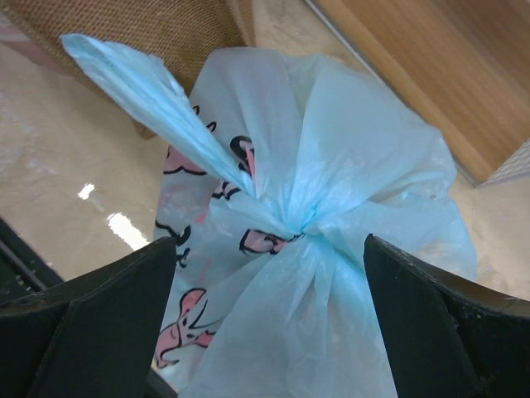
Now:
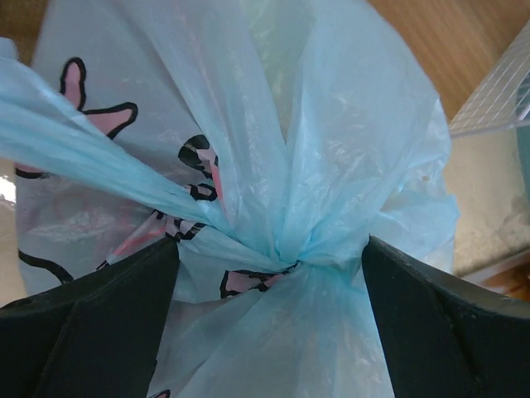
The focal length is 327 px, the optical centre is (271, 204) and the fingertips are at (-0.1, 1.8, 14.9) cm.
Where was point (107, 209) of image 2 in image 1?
[199, 196]
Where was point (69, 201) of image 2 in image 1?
[183, 190]
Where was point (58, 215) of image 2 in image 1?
[176, 198]
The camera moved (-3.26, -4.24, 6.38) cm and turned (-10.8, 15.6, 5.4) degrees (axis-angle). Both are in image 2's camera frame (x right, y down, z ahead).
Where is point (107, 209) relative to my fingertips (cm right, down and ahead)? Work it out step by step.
Match in image 1: (199, 196)
Lens distortion: small
With the camera's turn undone = (199, 196) rotated by (10.8, -15.6, -5.4) degrees = (90, 141)
Disparity in y = 141 - 209 = -68 px
Pixels from centre = 141 - 204 = -63 px
Depth = (focal length * move down - pixels from centre * move ahead) / disparity = (327 * (-4.24) - (-63) * 6.38) / (-68) = (-1386.48 - (-401.94)) / (-68) = -984.54 / (-68) = 14.5 cm
Right of the camera = (x - centre x) * depth / focal length = (107 - 271) * 14.5 / 327 = -7.3 cm
Down from the camera = (y - centre y) * depth / focal length = (209 - 204) * 14.5 / 327 = 0.2 cm
From the fingertips = (right, down, depth) - fingertips = (-7.3, 0.2, 14.5) - (-0.1, 1.8, 14.9) = (-7.2, -1.6, -0.4) cm
Would closing now pinch that exact spot? no
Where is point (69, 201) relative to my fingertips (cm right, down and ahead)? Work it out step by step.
Match in image 1: (183, 190)
Lens distortion: small
With the camera's turn undone = (183, 190) rotated by (10.8, -15.6, -5.4) degrees = (69, 135)
Disparity in y = 135 - 201 = -66 px
Pixels from centre = 135 - 204 = -69 px
Depth = (focal length * move down - pixels from centre * move ahead) / disparity = (327 * (-4.24) - (-69) * 6.38) / (-66) = (-1386.48 - (-440.22)) / (-66) = -946.26 / (-66) = 14.3 cm
Right of the camera = (x - centre x) * depth / focal length = (69 - 271) * 14.3 / 327 = -8.8 cm
Down from the camera = (y - centre y) * depth / focal length = (201 - 204) * 14.3 / 327 = -0.1 cm
From the fingertips = (right, down, depth) - fingertips = (-8.8, -0.1, 14.3) - (-0.1, 1.8, 14.9) = (-8.7, -1.9, -0.6) cm
Would closing now pinch that exact spot? no
